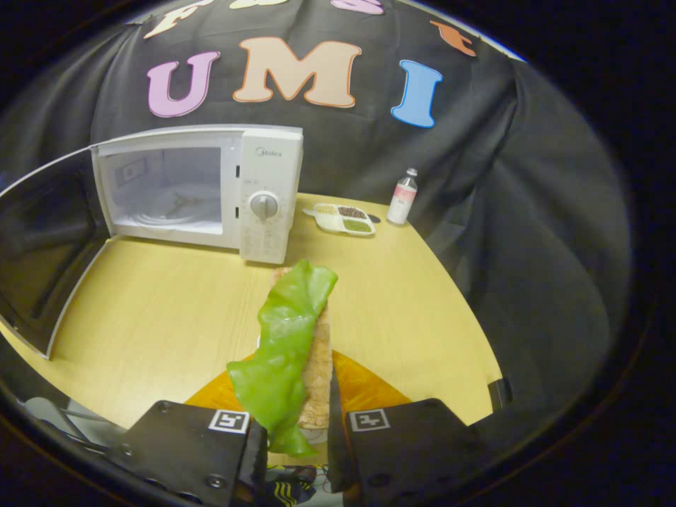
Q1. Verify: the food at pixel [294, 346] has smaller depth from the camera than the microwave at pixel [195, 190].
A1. yes

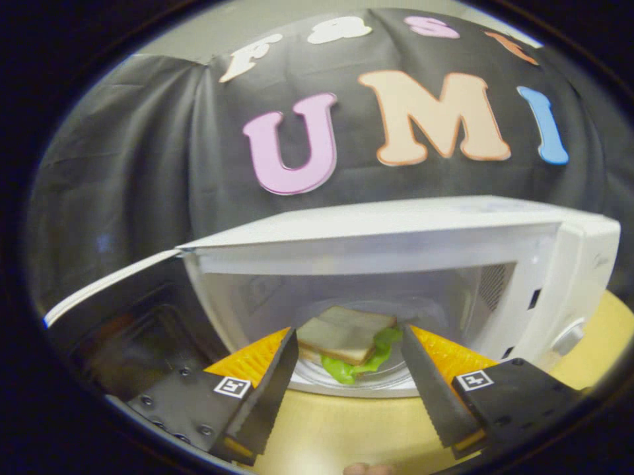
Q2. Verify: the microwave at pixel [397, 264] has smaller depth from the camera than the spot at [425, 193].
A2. yes

